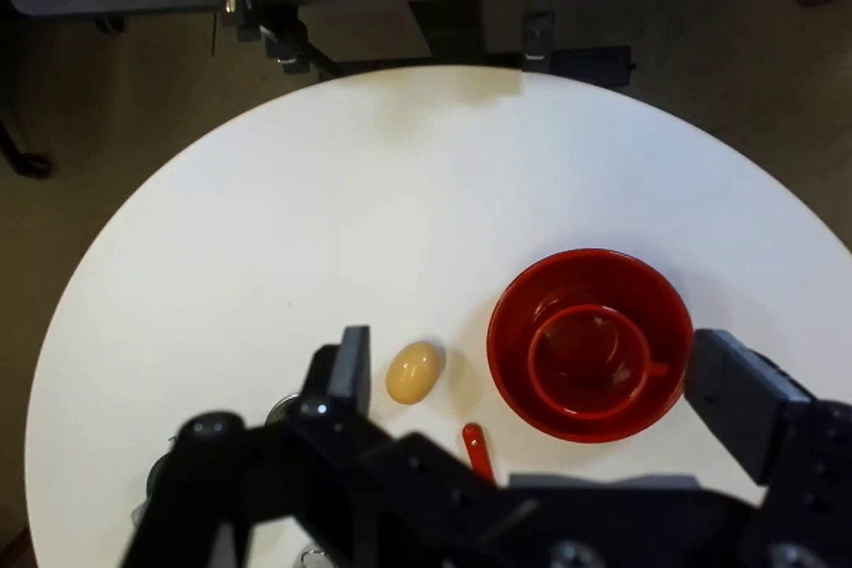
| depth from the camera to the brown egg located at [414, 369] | 52 cm |
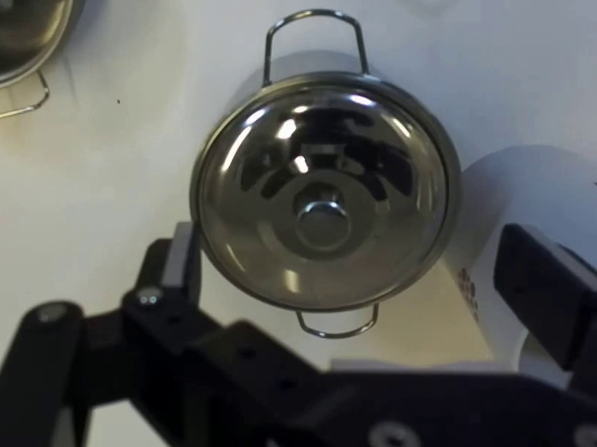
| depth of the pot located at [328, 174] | 18 cm |
